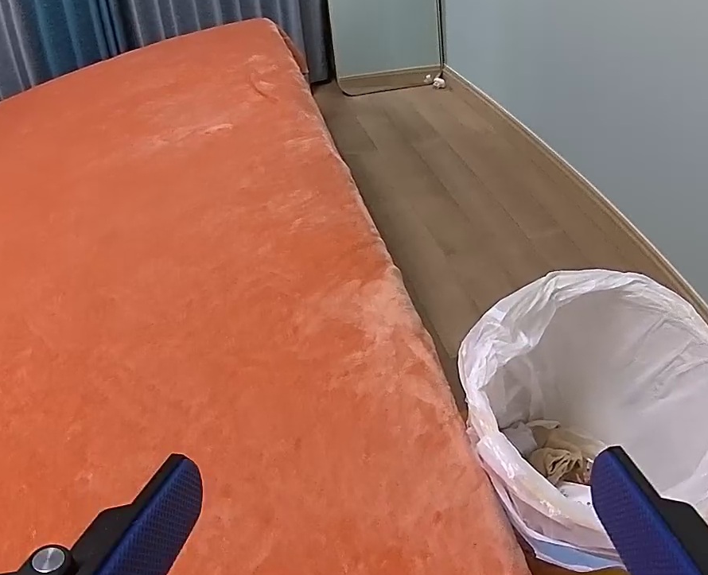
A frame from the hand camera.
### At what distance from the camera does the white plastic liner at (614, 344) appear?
447 millimeters.

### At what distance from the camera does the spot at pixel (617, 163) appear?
1164 millimeters.

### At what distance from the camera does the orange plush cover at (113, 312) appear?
489 millimeters.

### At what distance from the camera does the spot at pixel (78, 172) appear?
748 millimeters.

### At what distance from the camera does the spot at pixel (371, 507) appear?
319 millimeters.

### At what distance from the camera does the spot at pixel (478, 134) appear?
1699 millimeters.

